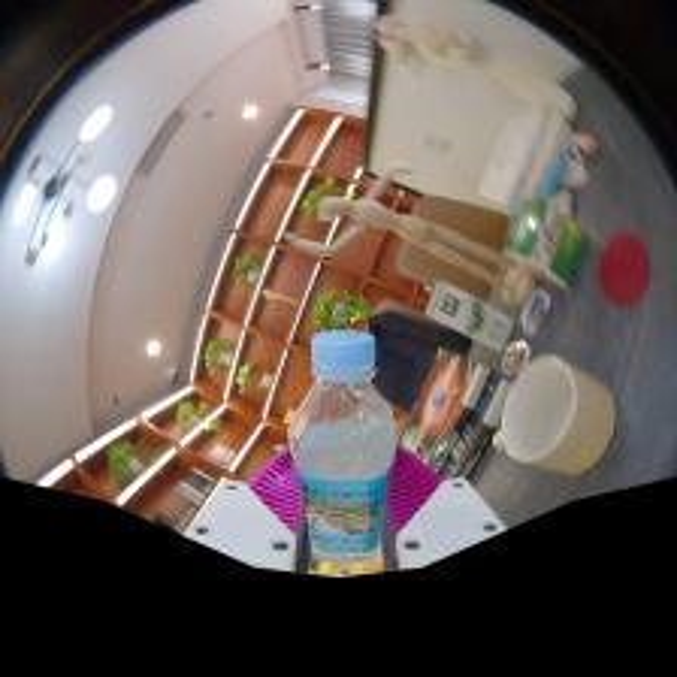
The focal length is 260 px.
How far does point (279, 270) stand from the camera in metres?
2.352

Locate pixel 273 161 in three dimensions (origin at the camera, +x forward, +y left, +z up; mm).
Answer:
(2021, 626, 1647)

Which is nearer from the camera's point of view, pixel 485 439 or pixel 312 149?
pixel 485 439

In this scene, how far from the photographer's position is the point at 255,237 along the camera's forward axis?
2194 millimetres

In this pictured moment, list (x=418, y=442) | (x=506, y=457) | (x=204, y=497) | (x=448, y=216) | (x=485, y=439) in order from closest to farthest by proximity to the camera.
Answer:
(x=506, y=457), (x=485, y=439), (x=418, y=442), (x=448, y=216), (x=204, y=497)

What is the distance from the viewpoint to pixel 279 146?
2010mm

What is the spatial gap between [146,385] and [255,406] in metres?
1.142

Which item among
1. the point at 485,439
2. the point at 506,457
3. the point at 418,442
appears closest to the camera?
the point at 506,457

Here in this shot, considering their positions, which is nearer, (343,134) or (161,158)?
(161,158)

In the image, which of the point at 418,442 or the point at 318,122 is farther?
the point at 318,122

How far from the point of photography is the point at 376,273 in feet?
7.642

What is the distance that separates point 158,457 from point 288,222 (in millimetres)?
2217

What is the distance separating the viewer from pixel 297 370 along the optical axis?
2494mm

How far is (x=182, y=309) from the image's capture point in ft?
6.935

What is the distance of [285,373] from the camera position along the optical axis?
8.215 ft

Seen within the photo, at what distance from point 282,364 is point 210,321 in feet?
2.772

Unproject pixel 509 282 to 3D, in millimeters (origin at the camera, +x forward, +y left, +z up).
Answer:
(340, -260, 84)

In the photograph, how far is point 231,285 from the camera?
2.359m

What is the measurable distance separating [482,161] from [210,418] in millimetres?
2559

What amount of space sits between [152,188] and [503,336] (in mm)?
1917

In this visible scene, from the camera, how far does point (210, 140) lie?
53.72 inches

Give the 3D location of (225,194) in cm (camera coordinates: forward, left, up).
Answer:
(193.2, 102.0, 126.0)

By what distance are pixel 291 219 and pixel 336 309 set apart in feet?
3.134
